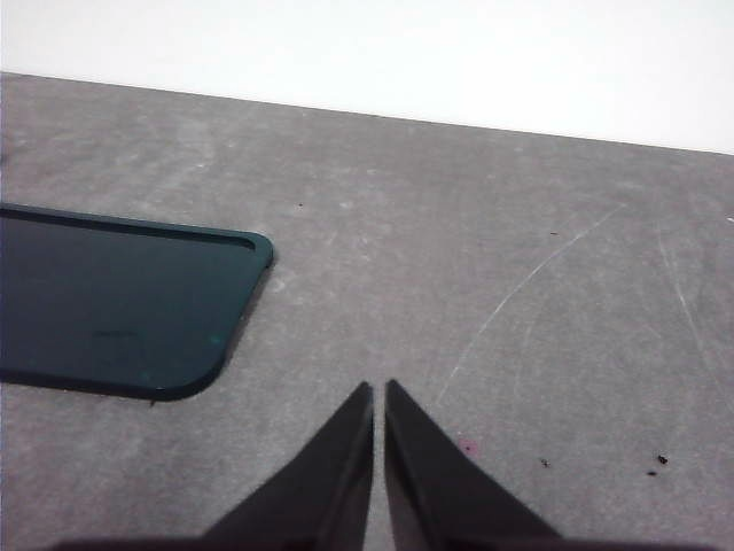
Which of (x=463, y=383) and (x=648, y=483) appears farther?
(x=463, y=383)

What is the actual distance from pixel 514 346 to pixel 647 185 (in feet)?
1.178

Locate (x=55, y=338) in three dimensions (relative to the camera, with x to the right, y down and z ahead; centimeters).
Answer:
(-17.7, 3.5, 28.6)

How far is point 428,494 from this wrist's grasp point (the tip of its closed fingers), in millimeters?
48

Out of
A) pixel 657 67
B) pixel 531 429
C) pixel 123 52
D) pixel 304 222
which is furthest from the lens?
pixel 123 52

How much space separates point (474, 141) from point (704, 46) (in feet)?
0.962

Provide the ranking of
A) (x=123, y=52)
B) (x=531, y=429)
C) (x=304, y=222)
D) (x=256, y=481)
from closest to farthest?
(x=256, y=481)
(x=531, y=429)
(x=304, y=222)
(x=123, y=52)

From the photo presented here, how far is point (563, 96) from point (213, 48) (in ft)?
1.484

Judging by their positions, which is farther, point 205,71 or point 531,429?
point 205,71

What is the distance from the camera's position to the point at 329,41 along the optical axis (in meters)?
0.652

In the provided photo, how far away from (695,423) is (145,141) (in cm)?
53.7

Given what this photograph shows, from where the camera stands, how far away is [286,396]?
27.1 centimetres

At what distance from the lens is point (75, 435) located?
24.0 cm

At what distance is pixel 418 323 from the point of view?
0.333m

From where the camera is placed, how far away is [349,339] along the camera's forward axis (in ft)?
1.030

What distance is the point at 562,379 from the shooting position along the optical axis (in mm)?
301

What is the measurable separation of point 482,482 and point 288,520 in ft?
0.096

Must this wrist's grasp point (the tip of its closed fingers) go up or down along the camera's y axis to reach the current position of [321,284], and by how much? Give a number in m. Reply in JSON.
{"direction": "up", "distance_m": 0.023}

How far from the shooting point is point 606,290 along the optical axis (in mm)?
386

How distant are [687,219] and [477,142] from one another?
248 mm

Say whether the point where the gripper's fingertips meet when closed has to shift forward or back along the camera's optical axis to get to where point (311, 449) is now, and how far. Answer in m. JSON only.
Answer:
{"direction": "back", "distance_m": 0.034}

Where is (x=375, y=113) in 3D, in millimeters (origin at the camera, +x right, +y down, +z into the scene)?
(-1, -216, 693)

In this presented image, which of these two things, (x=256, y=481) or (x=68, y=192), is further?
(x=68, y=192)

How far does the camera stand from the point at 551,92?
0.662m

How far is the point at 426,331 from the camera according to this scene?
32.7 cm

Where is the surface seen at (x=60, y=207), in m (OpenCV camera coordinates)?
(-0.251, -0.053, 0.413)

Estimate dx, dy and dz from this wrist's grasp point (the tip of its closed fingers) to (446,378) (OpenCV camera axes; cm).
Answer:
(3.9, 2.9, 17.0)
